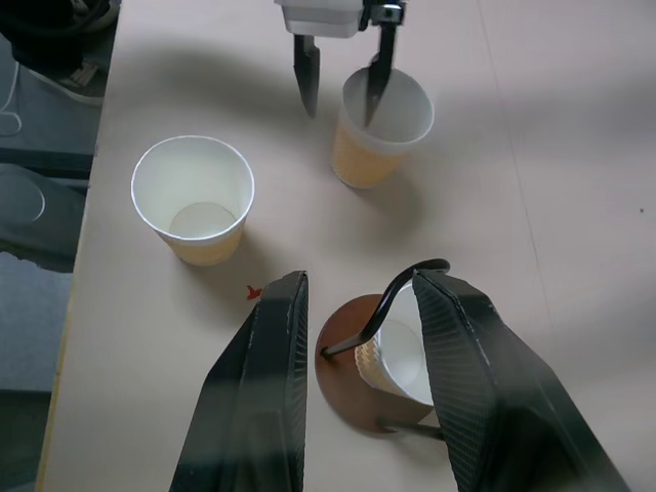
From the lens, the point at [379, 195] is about 37.0 centimetres away.
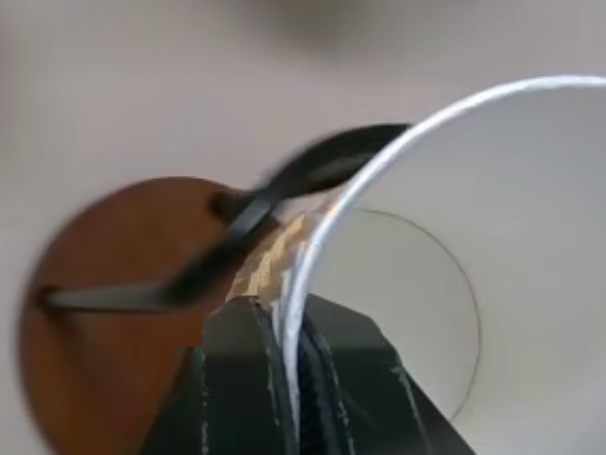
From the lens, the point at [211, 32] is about 29.1 centimetres away.
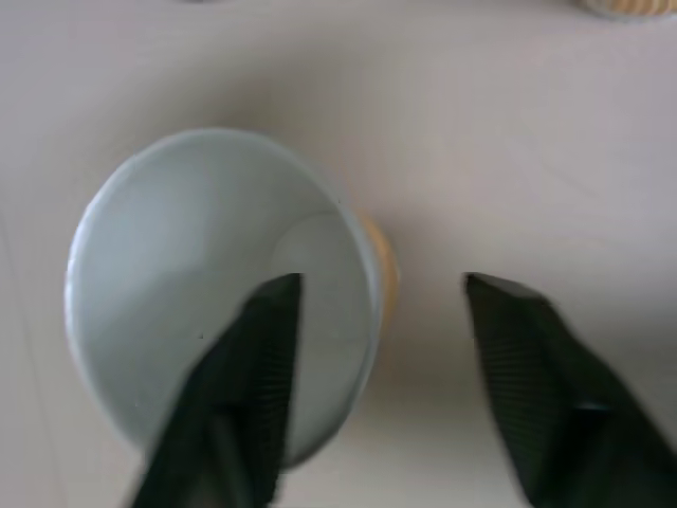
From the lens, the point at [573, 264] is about 14.5 centimetres away.
